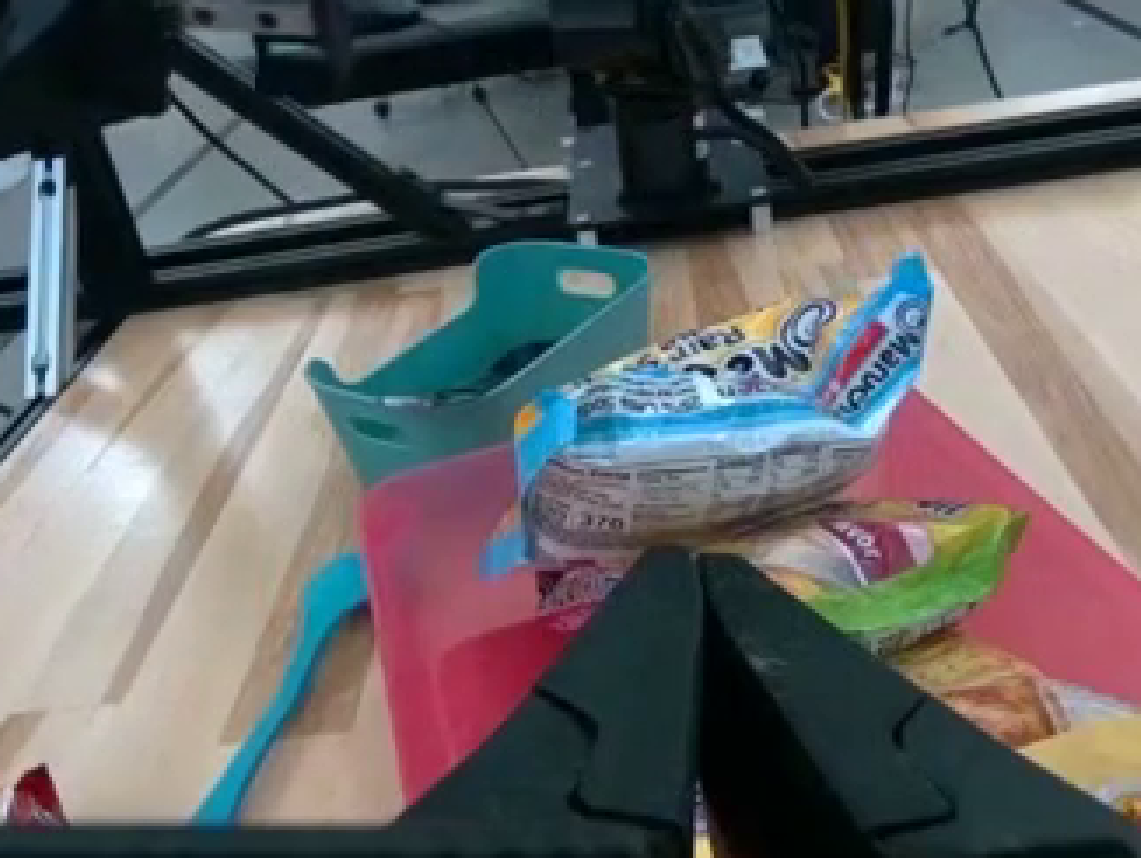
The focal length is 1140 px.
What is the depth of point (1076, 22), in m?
4.12
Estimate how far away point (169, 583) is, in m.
0.47
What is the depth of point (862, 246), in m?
0.65
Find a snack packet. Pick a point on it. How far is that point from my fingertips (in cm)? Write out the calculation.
Where the fingertips would meet: pixel (703, 601), depth ≈ 10.9 cm
Snack packet: pixel (719, 432), depth ≈ 29.6 cm
Forward = object depth - fingertip depth = 29.6 - 10.9 = 18.7 cm
Right of the fingertips ≈ 2.2 cm
Down from the fingertips ≈ -1.2 cm
Straight-line distance = sqrt(forward^2 + right^2 + down^2) = sqrt(18.7^2 + 2.2^2 + (-1.2)^2) = 18.9 cm
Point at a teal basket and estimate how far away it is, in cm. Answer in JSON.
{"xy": [565, 281], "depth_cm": 56.6}
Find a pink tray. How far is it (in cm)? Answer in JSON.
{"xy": [1076, 614], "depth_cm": 28.1}
